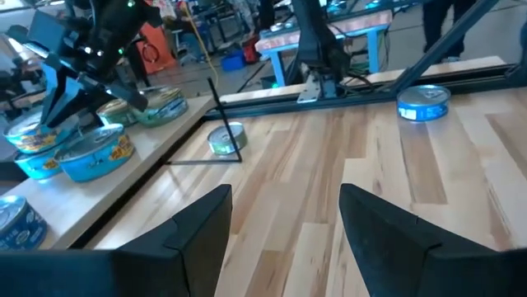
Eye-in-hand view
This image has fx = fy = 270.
If a hand at the photo's centre retreats from the tin near [167, 106], does it go right or left? Answer: right
Of the left or right border of the picture, which does the tin near [167, 106] sit nearer to? Answer: left
